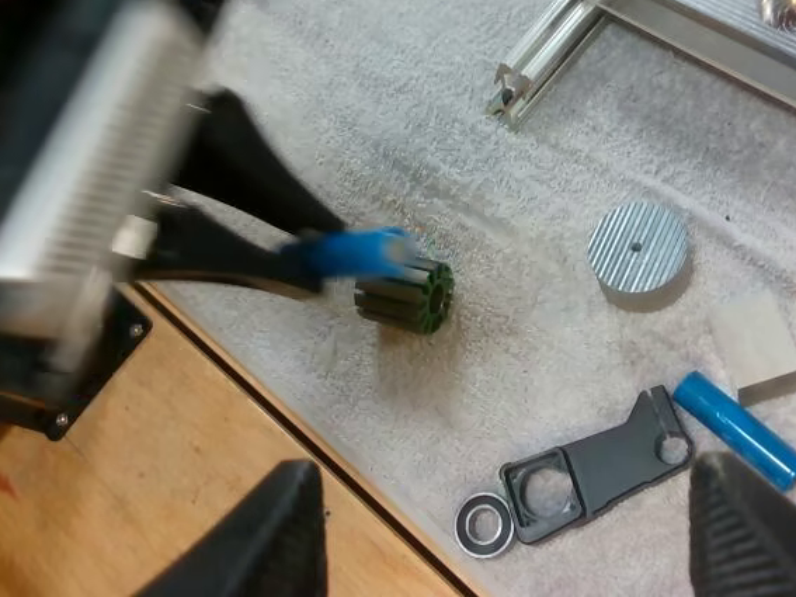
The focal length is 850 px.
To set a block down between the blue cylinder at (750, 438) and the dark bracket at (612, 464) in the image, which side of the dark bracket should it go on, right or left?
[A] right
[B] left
[A] right
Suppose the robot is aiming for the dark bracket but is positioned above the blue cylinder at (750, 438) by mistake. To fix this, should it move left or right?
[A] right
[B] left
[B] left
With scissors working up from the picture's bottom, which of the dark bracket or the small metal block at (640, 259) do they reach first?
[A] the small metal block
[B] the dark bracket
[B] the dark bracket
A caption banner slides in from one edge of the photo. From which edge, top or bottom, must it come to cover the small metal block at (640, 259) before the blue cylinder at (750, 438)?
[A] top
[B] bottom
[A] top
